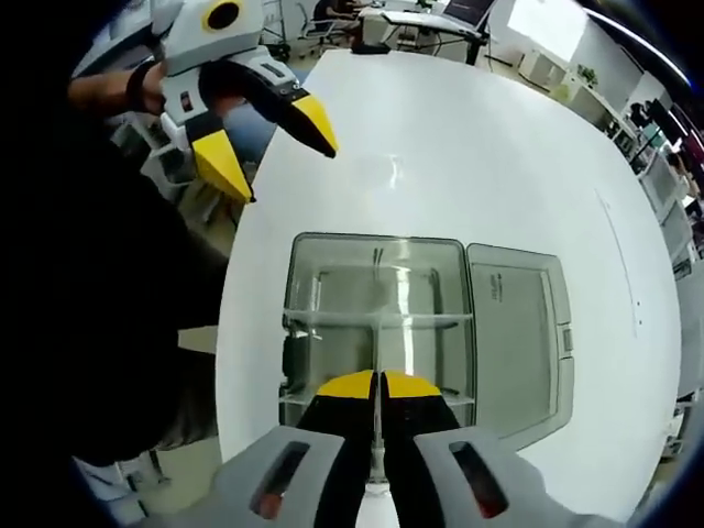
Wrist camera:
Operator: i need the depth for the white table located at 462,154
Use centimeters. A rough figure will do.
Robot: Roughly 26 centimeters.
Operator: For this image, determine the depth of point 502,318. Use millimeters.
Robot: Roughly 162 millimeters.
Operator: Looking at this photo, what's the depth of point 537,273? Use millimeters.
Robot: Roughly 176 millimeters.
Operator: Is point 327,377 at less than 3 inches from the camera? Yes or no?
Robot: No.
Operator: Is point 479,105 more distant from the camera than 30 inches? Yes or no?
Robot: No.
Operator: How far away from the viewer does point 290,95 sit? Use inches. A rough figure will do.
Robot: Roughly 5 inches.
